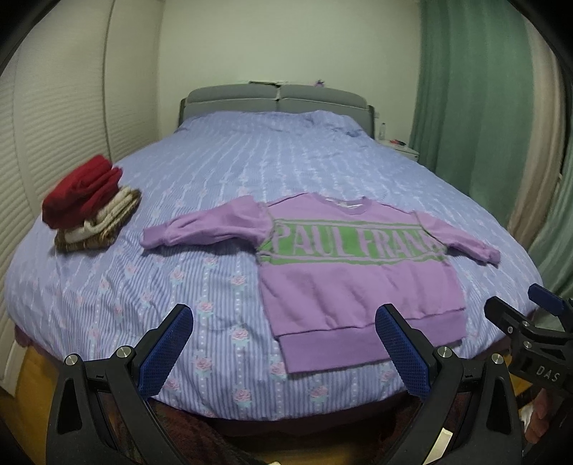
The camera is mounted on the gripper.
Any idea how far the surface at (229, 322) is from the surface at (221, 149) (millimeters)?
~761 millimeters
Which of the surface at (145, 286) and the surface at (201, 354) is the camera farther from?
The surface at (145, 286) is further away.
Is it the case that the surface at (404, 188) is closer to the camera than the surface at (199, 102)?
yes
